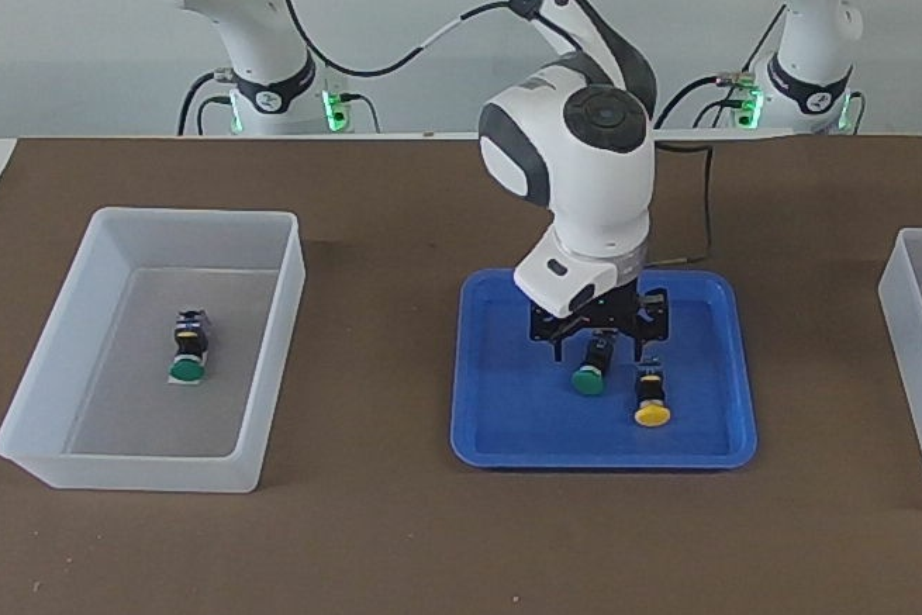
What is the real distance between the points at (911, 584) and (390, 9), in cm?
144.9
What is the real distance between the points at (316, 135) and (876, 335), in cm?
88.1
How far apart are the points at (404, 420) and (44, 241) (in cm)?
55.1
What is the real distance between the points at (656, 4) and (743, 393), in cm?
110.5
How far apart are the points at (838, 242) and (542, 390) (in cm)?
44.8
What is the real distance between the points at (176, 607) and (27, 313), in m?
0.43
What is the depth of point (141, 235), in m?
1.06
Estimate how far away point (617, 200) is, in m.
0.72
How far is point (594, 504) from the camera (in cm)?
92.1
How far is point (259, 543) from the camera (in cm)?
88.8
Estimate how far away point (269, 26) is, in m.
1.19
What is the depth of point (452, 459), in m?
0.94
